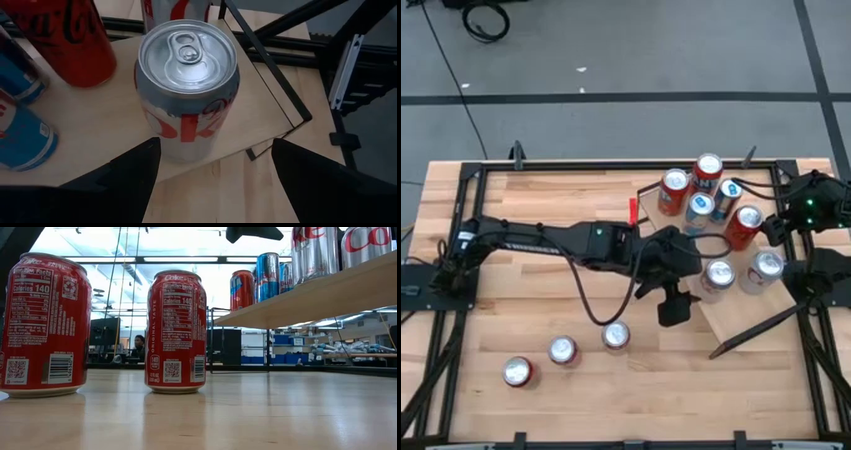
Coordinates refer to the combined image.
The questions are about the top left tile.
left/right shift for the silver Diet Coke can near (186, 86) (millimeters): 17 left
